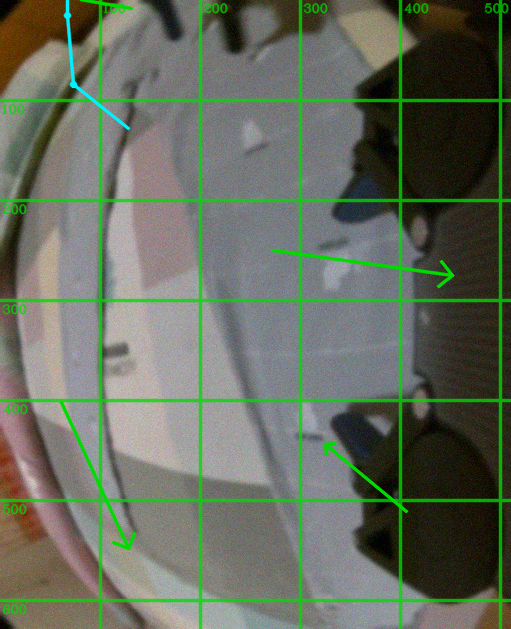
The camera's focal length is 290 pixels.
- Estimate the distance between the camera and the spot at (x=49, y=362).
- Around 0.442m
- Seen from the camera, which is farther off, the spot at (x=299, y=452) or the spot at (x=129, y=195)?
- The spot at (x=129, y=195)
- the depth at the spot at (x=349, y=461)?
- Around 0.163m
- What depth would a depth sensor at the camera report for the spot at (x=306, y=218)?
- Around 0.166m
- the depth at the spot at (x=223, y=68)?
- Around 0.187m
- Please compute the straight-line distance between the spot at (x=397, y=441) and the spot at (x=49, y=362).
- Around 0.584m
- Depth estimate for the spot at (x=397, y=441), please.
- Around 0.069m
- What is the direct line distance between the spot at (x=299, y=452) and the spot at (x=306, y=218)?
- Around 0.150m
